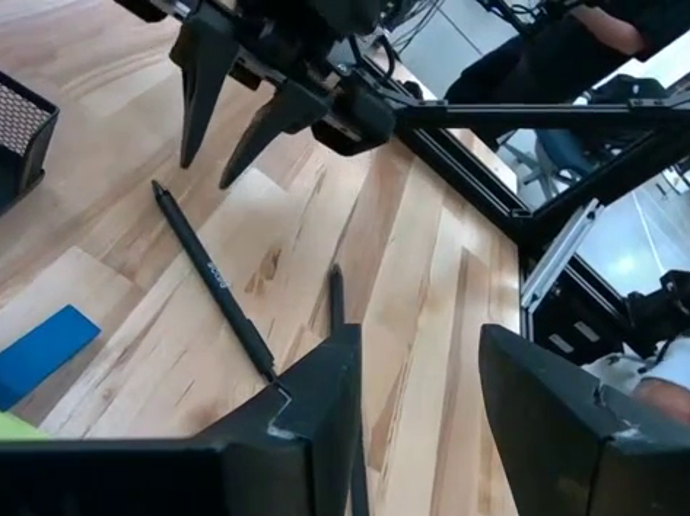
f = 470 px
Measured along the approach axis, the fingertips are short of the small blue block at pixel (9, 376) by 7.2 centimetres.
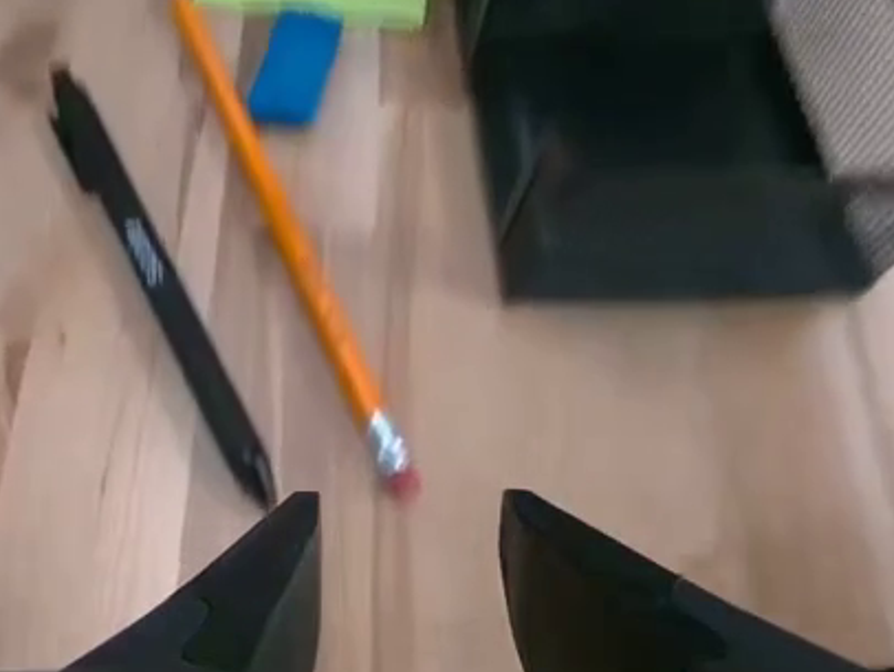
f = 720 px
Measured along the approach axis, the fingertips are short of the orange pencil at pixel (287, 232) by 10.0 centimetres.
